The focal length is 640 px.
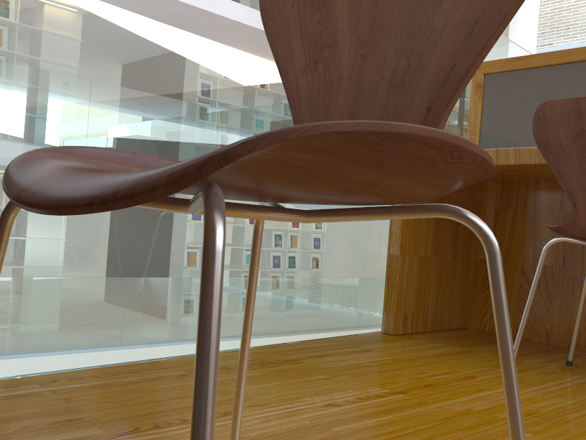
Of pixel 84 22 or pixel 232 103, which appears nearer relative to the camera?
pixel 84 22

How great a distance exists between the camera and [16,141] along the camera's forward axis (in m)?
1.19

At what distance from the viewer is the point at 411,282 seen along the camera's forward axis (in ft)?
7.10

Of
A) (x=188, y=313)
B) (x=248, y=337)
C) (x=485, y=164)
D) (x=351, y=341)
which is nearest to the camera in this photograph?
(x=485, y=164)

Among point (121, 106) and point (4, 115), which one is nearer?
point (4, 115)

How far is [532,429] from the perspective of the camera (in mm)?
1174

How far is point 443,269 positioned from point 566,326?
0.44 metres

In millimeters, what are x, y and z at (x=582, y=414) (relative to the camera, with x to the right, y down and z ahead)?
(586, 393, 1311)

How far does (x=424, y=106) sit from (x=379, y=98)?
0.06 meters

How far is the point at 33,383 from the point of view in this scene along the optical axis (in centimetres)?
118

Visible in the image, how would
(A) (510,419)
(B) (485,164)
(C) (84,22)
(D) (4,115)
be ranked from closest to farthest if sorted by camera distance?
1. (B) (485,164)
2. (A) (510,419)
3. (D) (4,115)
4. (C) (84,22)

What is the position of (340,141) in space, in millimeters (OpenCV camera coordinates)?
(27, -44, 363)

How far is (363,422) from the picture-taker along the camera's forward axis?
112cm

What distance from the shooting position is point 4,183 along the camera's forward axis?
0.51 m

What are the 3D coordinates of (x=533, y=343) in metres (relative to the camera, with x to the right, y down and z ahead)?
(0.82, 0.42, 2.20)

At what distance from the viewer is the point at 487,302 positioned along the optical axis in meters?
2.36

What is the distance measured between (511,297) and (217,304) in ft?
7.06

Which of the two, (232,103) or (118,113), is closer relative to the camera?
(118,113)

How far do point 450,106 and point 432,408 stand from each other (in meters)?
0.84

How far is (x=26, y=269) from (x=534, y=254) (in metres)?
1.71

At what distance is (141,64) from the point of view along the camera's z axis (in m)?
1.39

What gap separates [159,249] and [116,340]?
0.22 meters

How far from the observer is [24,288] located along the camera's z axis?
1211mm
